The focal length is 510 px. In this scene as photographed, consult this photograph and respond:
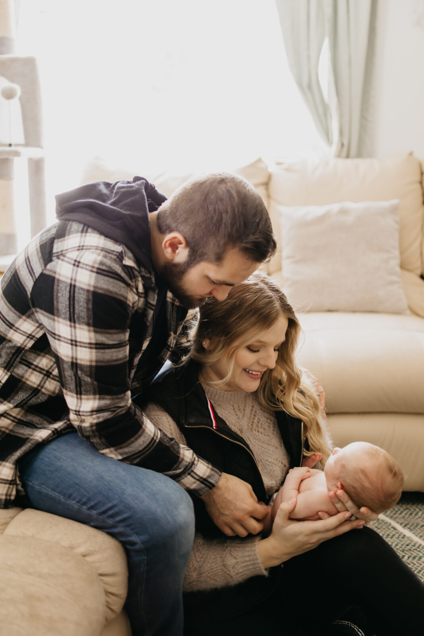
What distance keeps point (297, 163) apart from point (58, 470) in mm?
2064

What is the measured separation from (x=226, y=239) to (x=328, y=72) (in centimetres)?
244

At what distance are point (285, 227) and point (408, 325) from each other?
0.71 meters

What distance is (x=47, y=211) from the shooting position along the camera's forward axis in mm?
3201

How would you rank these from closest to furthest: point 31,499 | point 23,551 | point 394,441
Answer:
point 23,551, point 31,499, point 394,441

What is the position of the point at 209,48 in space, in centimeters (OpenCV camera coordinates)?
(-2, -165, 312)

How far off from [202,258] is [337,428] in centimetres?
112

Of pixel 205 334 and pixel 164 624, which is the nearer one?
pixel 164 624

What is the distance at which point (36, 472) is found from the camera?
104 centimetres

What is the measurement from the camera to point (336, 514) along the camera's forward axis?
44.9 inches

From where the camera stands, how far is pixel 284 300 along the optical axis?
1.28 metres

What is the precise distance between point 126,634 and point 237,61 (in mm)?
3083

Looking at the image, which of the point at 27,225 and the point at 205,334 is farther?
the point at 27,225

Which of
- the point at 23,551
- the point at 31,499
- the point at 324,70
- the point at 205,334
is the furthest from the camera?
the point at 324,70

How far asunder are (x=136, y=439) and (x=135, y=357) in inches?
7.4

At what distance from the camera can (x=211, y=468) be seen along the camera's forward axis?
110cm

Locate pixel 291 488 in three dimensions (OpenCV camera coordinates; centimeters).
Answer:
(18, 39, 117)

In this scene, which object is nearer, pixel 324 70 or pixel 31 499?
pixel 31 499

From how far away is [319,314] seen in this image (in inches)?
87.5

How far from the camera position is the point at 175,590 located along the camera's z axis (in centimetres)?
96

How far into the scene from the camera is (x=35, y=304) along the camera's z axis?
998mm

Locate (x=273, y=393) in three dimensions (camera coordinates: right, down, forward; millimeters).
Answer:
(161, 197, 1335)

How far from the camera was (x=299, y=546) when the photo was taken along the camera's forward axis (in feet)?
3.61
